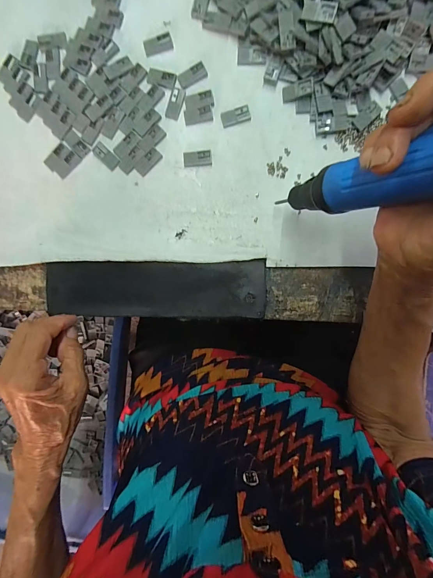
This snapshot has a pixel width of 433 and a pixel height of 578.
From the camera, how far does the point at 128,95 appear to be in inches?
11.61

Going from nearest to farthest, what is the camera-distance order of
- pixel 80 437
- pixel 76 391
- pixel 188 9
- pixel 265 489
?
pixel 265 489 < pixel 76 391 < pixel 188 9 < pixel 80 437

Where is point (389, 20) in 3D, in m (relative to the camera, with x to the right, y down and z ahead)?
(0.151, -0.234, 0.263)

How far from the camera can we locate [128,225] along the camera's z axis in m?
0.30

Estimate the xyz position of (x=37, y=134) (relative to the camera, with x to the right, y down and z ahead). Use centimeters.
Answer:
(-18.1, -15.5, 30.3)

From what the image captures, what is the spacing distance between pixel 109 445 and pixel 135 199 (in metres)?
0.33

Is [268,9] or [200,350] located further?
[200,350]

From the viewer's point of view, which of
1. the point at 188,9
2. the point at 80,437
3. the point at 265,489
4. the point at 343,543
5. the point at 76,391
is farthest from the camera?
the point at 80,437

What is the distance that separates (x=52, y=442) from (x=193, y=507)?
12.8cm

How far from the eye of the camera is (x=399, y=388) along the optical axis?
242 mm

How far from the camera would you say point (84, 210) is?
30.0cm

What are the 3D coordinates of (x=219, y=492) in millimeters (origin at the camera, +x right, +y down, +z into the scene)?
(2, 148, 219)

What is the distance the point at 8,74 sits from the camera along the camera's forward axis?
299 mm

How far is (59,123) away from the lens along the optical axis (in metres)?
0.30

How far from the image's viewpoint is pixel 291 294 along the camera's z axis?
0.29 m

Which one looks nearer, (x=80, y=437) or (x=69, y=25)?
(x=69, y=25)

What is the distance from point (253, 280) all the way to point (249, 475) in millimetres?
161

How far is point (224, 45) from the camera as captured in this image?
291 millimetres

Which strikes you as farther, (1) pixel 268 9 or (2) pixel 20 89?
(2) pixel 20 89

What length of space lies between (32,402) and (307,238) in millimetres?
269

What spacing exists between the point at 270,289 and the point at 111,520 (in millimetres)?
226

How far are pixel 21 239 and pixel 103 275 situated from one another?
96mm

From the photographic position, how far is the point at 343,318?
11.51 inches
